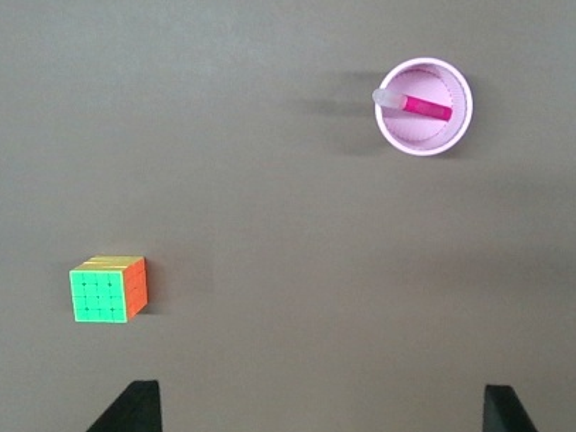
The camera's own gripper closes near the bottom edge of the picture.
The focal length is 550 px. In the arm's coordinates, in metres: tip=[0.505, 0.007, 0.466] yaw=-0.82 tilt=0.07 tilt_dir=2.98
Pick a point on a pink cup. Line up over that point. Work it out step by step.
Pink cup: at (423, 148)
Spot straight below the gripper: (370, 210)
Error right in the image ≈ 0.057 m
Error up in the image ≈ 0.071 m
Image right, in the arm's axes = (cos(yaw), sin(yaw)) = (cos(-0.82), sin(-0.82)) = (0.682, -0.731)
Image up, in the arm's axes = (-sin(yaw), cos(yaw)) = (0.731, 0.682)
Move = error right × image right + error up × image up = 0.057 × (0.682, -0.731) + 0.071 × (0.731, 0.682) = (0.091, 0.007) m
New position = tip + move = (0.505, 0.007) + (0.091, 0.007) = (0.596, 0.014) m
Distance to move = √(0.091² + 0.007²) = 0.091 m
Lined up before the move (within 0.02 m)? 0.091 ≥ 0.02, so no
